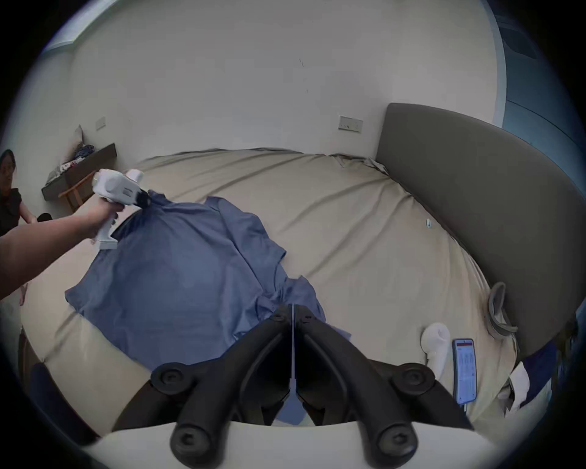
sensor-to-pixel (345, 292) distance ... 34 centimeters
pixel (417, 306) z-depth ... 31 centimeters
line length pixel (367, 214) to pixel (345, 292) ... 34 centimeters
estimated depth of pixel (367, 214) ... 57 centimeters
